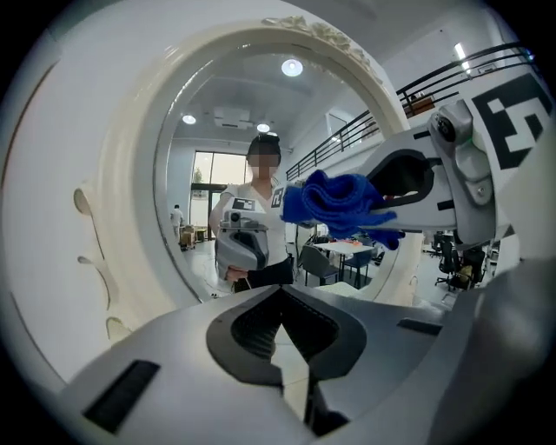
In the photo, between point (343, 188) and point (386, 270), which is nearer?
point (343, 188)

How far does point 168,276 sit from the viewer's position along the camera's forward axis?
0.292 feet

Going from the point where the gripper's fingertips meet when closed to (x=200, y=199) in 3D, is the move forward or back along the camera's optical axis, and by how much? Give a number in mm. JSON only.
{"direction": "forward", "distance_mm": 5418}

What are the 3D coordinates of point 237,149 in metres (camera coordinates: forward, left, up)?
(5.886, 2.090, 3.571)

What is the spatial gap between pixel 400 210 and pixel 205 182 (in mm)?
6793

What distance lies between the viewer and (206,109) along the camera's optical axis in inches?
146.16

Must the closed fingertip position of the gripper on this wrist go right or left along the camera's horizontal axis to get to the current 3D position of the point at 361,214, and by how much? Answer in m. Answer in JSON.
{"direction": "right", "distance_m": 0.054}

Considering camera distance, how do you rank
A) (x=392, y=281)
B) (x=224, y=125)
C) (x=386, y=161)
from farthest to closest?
(x=224, y=125) → (x=392, y=281) → (x=386, y=161)

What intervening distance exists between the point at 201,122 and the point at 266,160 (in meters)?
6.133

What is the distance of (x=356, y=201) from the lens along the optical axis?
0.298 ft

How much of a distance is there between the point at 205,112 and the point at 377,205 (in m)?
6.339

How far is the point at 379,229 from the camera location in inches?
4.45

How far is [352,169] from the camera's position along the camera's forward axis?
2684 mm

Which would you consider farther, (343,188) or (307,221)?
(307,221)

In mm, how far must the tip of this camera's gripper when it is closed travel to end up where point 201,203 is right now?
6619

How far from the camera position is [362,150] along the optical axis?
2324 mm

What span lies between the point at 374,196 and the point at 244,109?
589.1cm

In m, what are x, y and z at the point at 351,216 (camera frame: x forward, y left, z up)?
(0.092, -0.054, 0.003)

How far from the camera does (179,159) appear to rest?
477.8 cm

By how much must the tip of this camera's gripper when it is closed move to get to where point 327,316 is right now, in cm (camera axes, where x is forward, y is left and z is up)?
(-5.6, -1.6, 0.6)

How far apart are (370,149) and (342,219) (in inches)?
121.95

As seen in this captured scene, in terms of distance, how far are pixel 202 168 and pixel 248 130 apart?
9.023 ft

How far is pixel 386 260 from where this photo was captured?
24.0cm

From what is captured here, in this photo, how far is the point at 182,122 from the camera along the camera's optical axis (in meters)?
3.878

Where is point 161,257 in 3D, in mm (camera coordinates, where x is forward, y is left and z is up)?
(87, 101, -31)

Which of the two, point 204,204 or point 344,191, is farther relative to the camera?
point 204,204

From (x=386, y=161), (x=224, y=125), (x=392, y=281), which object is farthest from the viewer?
(x=224, y=125)
